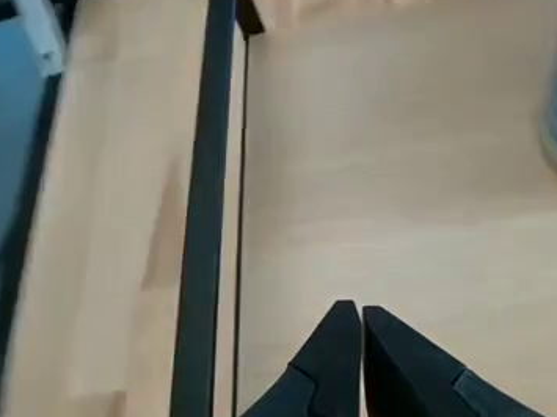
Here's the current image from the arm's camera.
Is pixel (342, 340) less than 100 millimetres away from where the picture was taken? Reply YES or NO.
YES
Is pixel (488, 308) less than 89 millimetres away from where the picture was taken? Reply YES or NO.
NO
Is pixel (101, 298) less than 900 millimetres away from where the picture was taken? Reply YES or NO.
YES
Is pixel (229, 54) less than 90 millimetres away from where the picture was taken? Reply YES or NO.
NO
Is pixel (457, 268) less than 90 millimetres away from where the picture was taken? Reply YES or NO.
NO
